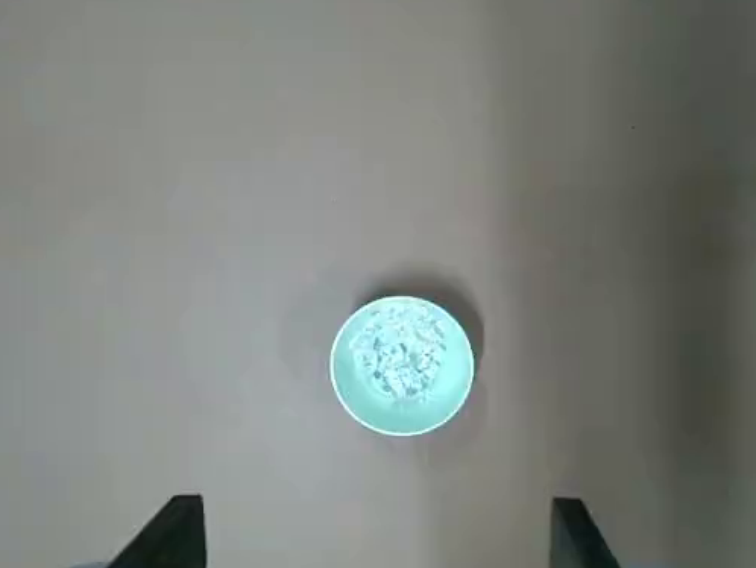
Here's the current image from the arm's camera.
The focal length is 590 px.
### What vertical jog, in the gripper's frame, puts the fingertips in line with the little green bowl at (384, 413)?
down: 0.103 meters

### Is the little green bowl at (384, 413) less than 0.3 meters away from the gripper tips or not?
no

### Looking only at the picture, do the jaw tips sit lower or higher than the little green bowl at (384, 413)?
lower

